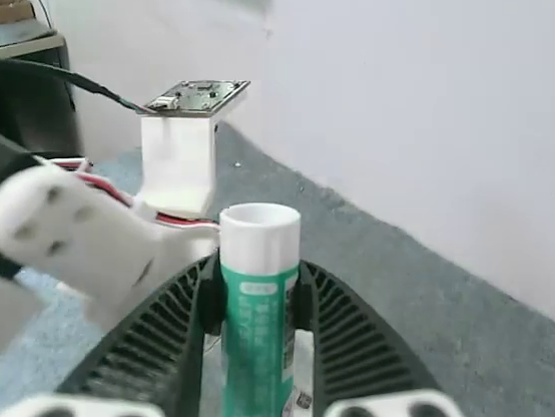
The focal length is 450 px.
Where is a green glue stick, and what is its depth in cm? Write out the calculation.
Position in the image: (258, 321)
Endpoints: (225, 309), (292, 309)
Size in pixels = 292 - 225 = 67 px
Actual size ≈ 1.7 cm
Depth = focal length × actual size / size in pixels = 450 × 1.7 / 67 = 11.4 cm
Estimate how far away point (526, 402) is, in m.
0.371
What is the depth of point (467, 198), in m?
0.461
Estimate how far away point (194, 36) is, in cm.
70.2
